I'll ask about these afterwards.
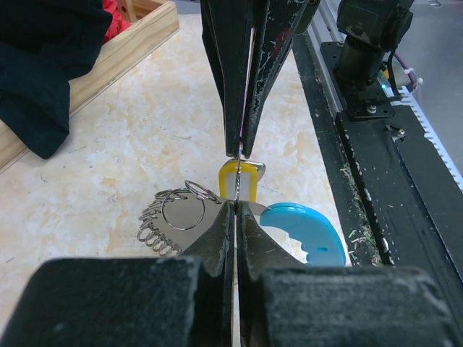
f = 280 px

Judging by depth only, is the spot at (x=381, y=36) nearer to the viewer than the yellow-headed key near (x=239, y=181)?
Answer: No.
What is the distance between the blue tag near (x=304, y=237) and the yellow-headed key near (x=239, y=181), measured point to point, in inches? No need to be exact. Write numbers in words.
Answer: Two inches.
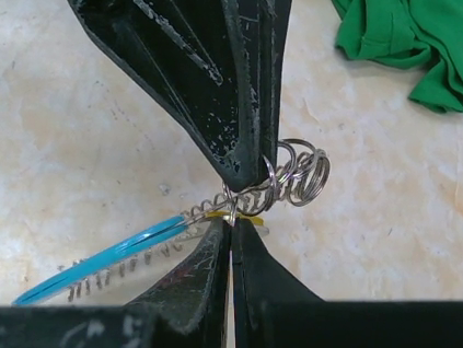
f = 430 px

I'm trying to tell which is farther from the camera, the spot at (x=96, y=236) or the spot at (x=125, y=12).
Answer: The spot at (x=96, y=236).
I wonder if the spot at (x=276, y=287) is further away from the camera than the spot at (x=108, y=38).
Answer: No.
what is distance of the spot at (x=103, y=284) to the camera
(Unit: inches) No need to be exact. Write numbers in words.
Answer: Twelve inches.
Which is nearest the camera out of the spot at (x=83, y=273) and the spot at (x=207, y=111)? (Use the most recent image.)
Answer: The spot at (x=207, y=111).
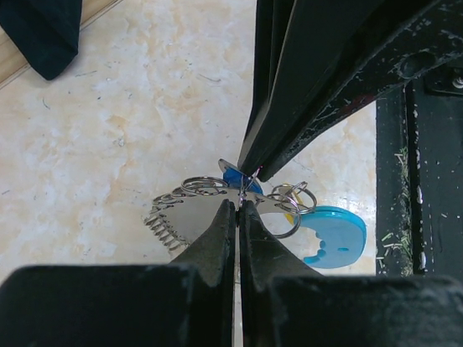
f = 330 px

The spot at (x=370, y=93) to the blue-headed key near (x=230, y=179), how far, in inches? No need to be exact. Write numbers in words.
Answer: Three inches.
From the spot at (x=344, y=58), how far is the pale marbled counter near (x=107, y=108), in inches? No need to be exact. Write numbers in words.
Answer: Twelve inches.
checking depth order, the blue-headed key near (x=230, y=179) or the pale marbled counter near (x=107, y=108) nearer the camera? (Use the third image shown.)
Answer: The blue-headed key.
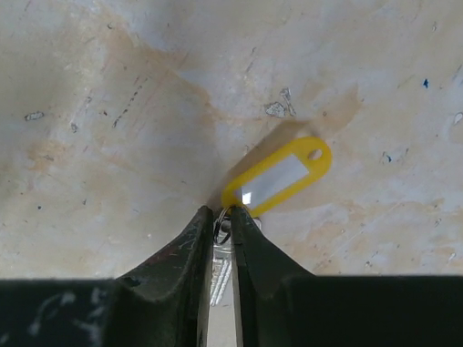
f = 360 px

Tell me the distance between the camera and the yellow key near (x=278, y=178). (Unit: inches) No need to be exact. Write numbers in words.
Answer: Six inches.
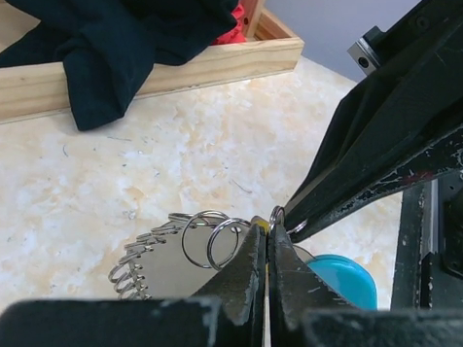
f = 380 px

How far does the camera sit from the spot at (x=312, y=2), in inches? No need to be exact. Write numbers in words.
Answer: Twenty-six inches.
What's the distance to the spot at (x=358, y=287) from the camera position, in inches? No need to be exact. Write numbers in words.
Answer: Six inches.
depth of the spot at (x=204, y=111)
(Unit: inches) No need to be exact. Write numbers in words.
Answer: Nineteen inches.
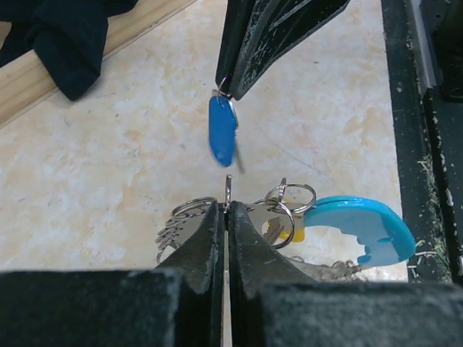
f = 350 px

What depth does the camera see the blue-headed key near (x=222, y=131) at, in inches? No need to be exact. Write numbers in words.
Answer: Seven inches.
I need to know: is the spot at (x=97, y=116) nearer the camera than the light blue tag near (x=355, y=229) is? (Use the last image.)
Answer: No.
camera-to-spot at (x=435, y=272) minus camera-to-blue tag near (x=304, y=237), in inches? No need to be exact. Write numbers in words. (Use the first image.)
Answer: Five inches.
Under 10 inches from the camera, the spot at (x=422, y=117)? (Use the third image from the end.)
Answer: Yes.
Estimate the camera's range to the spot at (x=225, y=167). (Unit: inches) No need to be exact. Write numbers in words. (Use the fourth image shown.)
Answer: Six inches.
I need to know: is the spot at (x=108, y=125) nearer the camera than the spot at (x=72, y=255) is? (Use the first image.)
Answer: No.
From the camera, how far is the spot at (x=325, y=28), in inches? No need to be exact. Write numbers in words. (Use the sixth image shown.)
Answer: Eighteen inches.
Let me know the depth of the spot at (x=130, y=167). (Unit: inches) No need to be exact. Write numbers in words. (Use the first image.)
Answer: Fourteen inches.
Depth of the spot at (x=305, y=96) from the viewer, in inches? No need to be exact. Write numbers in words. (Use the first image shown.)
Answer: Eighteen inches.
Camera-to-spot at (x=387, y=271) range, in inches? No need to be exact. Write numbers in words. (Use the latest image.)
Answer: Eleven inches.
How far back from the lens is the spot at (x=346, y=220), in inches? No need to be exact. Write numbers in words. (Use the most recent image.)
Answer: Six inches.
